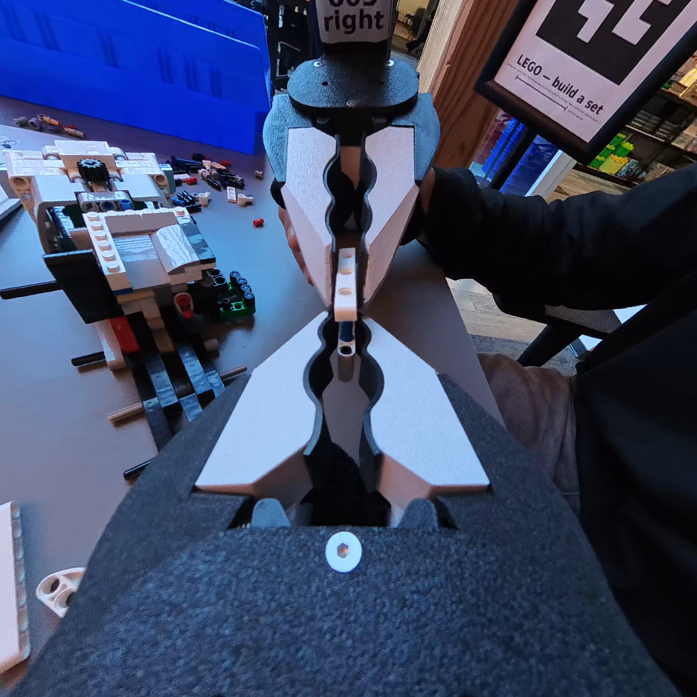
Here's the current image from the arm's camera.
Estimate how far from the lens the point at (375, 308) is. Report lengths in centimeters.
26.2 cm

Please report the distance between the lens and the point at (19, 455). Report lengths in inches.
5.2 in

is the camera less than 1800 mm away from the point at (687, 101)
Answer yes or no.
no

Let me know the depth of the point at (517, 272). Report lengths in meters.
0.346 m

